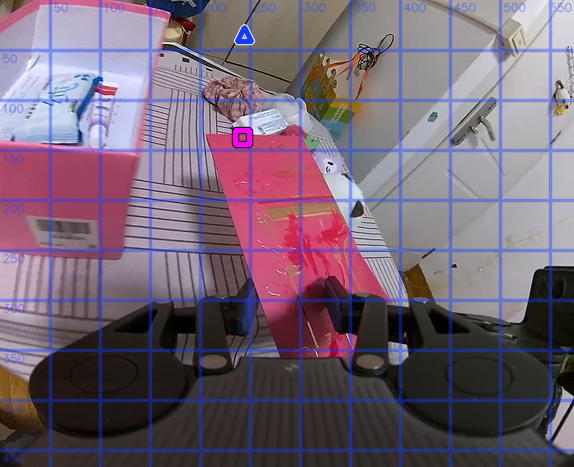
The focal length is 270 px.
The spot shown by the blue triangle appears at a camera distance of 85.2 centimeters.
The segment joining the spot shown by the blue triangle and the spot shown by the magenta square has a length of 94.8 centimeters.
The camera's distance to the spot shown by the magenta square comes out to 19.5 centimeters.
